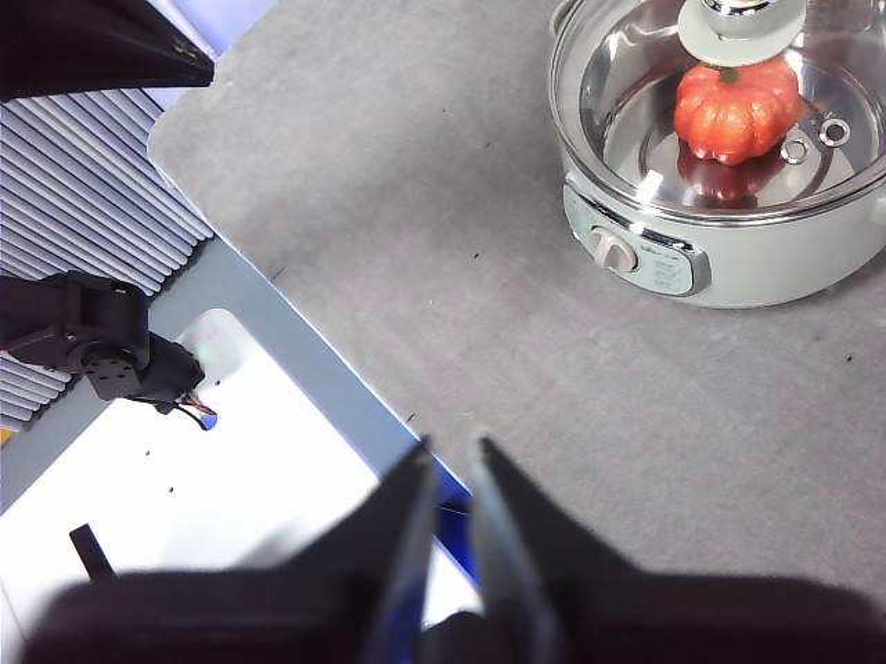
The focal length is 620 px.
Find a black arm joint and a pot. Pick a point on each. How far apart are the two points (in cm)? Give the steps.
Black arm joint: pixel (97, 347), depth ~ 46.4 cm
Pot: pixel (775, 270), depth ~ 39.9 cm
Difference across the image ~ 47.1 cm
Depth difference = 46.4 - 39.9 = 6.5 cm
Total distance = sqrt(difference across the image**2 + depth difference**2) = sqrt(47.1**2 + 6.5**2) = 47.5 cm
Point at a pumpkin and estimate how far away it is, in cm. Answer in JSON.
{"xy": [734, 112], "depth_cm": 42.2}
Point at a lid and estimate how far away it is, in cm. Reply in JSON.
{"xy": [609, 83], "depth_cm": 48.9}
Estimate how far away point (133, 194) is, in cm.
149.5
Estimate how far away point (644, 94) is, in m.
0.513
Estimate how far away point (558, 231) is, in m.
0.553
